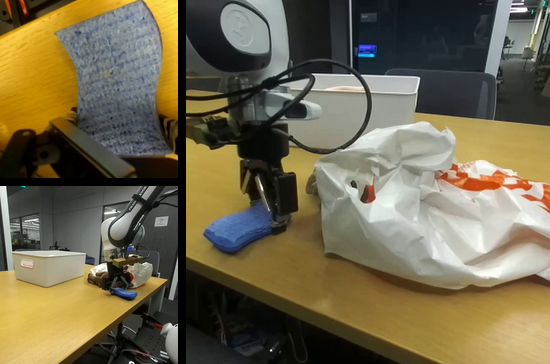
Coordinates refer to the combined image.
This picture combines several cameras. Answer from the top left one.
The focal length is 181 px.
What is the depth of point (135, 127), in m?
0.14
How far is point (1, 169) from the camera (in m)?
0.08
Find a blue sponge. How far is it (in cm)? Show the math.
Location: (118, 64)
Opposite edges: (78, 95), (159, 75)
Size in the image = √((159 - 78)² + (95 - 75)²) = 83 px
Real size ≈ 6.1 cm
Distance from the camera = focal length × real size / size in the image = 181 × 6.1 / 83 = 13.3 cm
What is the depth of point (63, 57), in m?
0.16
